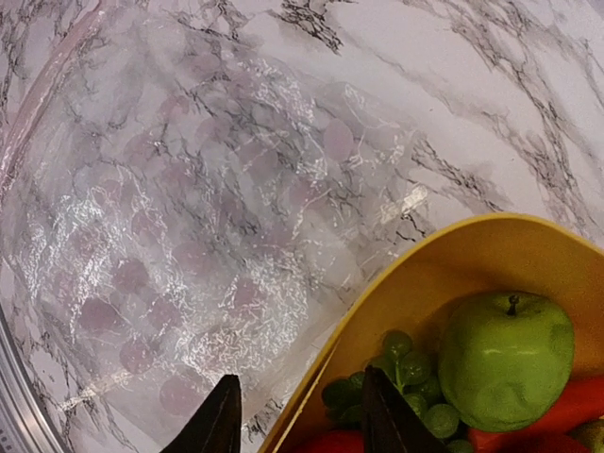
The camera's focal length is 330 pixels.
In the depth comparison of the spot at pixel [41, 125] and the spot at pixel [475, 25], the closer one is the spot at pixel [475, 25].
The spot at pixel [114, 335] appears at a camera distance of 206 mm.
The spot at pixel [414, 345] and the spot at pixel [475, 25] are 250 mm apart.
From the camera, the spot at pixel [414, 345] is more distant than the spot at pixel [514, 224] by 95 mm.
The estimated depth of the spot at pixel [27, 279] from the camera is 221 mm.
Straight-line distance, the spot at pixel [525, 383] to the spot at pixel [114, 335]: 255 mm.
